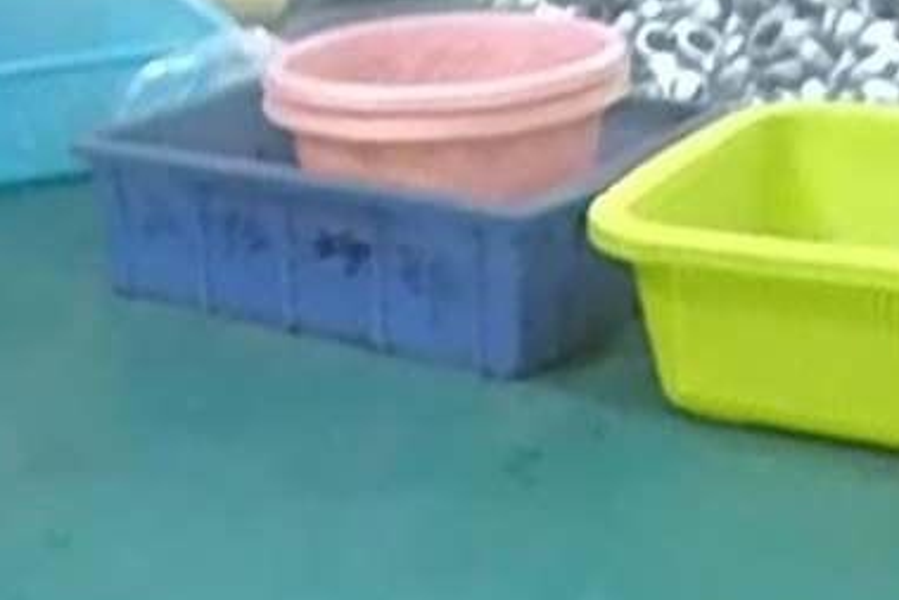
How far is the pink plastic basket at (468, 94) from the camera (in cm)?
76.7
